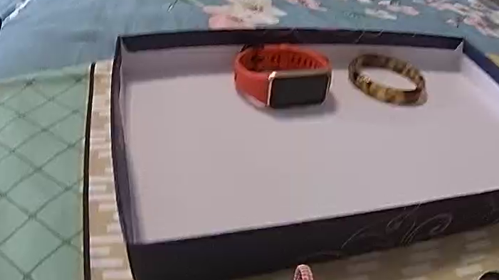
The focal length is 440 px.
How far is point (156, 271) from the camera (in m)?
0.160
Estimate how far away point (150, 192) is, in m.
0.210
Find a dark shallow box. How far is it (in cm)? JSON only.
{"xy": [228, 187], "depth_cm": 22.1}
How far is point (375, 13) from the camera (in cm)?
71.1
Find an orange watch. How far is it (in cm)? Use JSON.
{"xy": [275, 75], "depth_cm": 26.1}
